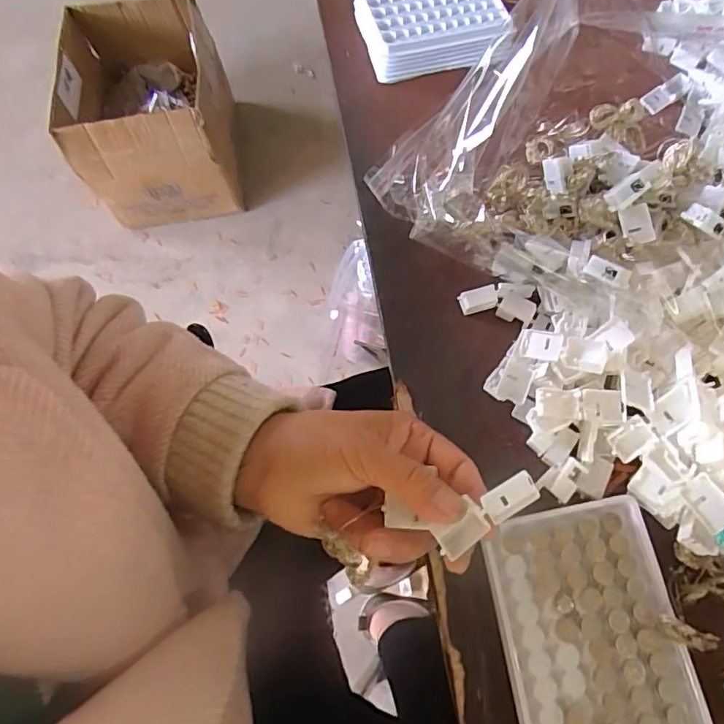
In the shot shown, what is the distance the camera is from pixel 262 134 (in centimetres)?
133.5

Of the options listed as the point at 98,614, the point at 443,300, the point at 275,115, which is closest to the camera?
the point at 98,614

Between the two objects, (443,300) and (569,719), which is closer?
(569,719)

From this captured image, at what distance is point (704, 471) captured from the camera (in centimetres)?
28.5

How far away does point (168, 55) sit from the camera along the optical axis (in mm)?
1182

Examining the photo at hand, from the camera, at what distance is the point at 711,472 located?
28.5 cm

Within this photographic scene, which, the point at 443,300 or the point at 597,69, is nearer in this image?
the point at 443,300

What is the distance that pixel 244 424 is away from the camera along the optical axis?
1.011ft

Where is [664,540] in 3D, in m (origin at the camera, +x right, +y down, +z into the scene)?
(0.186, 0.107, 0.319)

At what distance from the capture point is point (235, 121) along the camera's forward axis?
4.417 feet

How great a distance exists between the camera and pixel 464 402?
361 mm

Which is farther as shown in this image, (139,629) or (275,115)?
(275,115)

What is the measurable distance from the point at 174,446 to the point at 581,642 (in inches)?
9.84

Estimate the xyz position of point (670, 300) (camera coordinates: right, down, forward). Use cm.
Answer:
(20.1, -4.1, 31.7)

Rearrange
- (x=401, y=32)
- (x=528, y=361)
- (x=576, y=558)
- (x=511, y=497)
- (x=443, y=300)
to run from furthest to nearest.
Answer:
(x=401, y=32) → (x=443, y=300) → (x=528, y=361) → (x=576, y=558) → (x=511, y=497)

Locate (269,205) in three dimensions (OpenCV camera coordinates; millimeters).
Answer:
(-216, -389, 1276)

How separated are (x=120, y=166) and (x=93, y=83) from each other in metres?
0.35

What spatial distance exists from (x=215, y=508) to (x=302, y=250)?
96.7cm

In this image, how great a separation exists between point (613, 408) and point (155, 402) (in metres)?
0.27

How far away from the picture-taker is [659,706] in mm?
284

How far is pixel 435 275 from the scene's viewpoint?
0.39 meters

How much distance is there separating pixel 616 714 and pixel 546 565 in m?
0.07

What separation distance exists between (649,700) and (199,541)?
0.962ft
